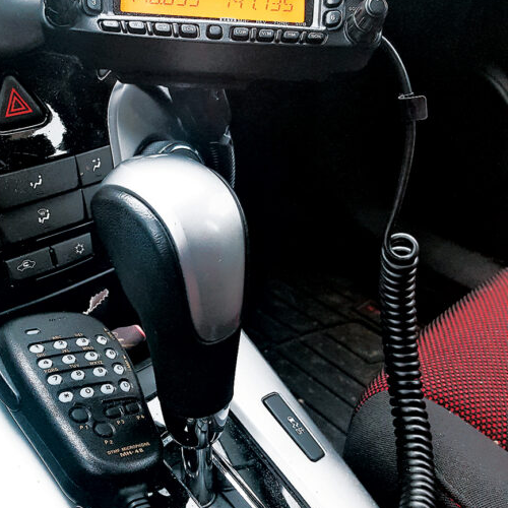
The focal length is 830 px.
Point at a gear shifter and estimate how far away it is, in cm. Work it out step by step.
Pixel: (180, 292)
Edge pixels: (159, 157), (211, 501)
Apparent span = √((211 - 159)² + (501 - 157)²) = 348 px
True span ≈ 14.4 cm
Depth = focal length × true span / apparent span = 830 × 14.4 / 348 = 34.3 cm
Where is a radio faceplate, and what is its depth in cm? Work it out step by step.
Pixel: (205, 14)
Edge pixels: (43, 8), (380, 24)
Apparent span = √((380 - 43)² + (24 - 8)²) = 337 px
True span ≈ 15.6 cm
Depth = focal length × true span / apparent span = 830 × 15.6 / 337 = 38.4 cm
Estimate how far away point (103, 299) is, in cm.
47.7
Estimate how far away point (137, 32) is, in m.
0.38
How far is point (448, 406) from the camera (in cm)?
45.1
